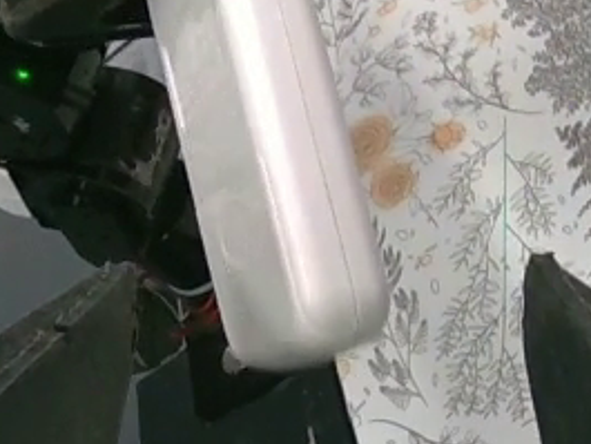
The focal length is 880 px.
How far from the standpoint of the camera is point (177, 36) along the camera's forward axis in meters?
0.172

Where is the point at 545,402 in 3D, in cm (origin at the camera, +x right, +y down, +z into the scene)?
(3.9, 2.8, 13.5)

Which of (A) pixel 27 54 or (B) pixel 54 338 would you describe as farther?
(A) pixel 27 54

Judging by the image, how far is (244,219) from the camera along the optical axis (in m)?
0.153

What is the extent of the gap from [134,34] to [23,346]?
5.74 inches

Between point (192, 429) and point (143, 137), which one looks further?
point (192, 429)

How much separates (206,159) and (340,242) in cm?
4.2

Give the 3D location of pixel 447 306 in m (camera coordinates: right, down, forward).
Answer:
(0.070, 0.039, 0.405)

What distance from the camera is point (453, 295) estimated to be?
1.333 ft

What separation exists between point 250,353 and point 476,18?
372 mm

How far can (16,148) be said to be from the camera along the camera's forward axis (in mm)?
383

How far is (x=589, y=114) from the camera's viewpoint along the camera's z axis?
407mm

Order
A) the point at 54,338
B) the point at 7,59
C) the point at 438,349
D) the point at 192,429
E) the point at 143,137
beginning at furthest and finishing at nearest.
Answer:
1. the point at 192,429
2. the point at 143,137
3. the point at 438,349
4. the point at 7,59
5. the point at 54,338

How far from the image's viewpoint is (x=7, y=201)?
0.445m

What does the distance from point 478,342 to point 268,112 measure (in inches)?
10.65

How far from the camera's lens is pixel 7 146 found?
0.383 m

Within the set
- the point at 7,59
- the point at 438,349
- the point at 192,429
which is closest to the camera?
the point at 7,59

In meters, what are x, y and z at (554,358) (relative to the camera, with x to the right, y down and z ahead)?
(0.038, 0.020, 0.128)

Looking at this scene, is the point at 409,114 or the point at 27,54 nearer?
the point at 27,54

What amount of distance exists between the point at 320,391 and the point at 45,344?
333 millimetres

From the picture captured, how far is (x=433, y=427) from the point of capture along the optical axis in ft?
1.241

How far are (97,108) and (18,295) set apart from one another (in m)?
0.283

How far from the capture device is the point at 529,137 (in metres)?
0.423
